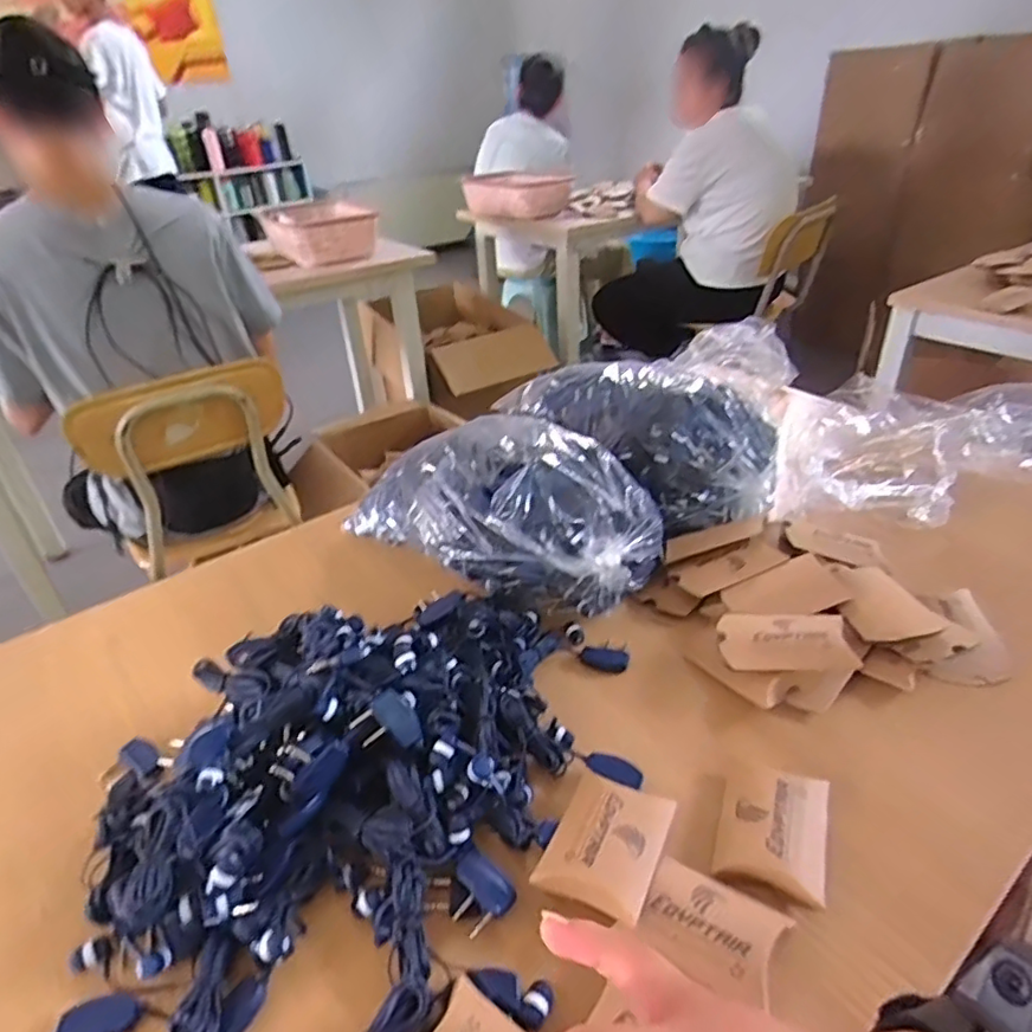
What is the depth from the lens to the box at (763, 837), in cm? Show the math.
Edge pixels: (736, 768), (822, 908)
Physical span across the line of sight ~ 9.1 cm
Span in pixels = sqrt((822 - 736)**2 + (908 - 768)**2) = 164 px
Focal length ~ 670 px
Depth = focal length * physical span / span in pixels = 670 * 9.1 / 164 = 37.2 cm
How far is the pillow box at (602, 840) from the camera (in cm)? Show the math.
Edge pixels: (628, 787), (584, 905)
Physical span across the line of sight ~ 6.8 cm
Span in pixels = sqrt((628 - 584)**2 + (905 - 787)**2) = 126 px
Depth = focal length * physical span / span in pixels = 670 * 6.8 / 126 = 36.2 cm
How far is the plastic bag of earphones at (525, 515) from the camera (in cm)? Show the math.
Edge pixels: (394, 460), (658, 566)
Physical span across the line of sight ~ 24.5 cm
Span in pixels = sqrt((658 - 394)**2 + (566 - 460)**2) = 284 px
Depth = focal length * physical span / span in pixels = 670 * 24.5 / 284 = 57.8 cm
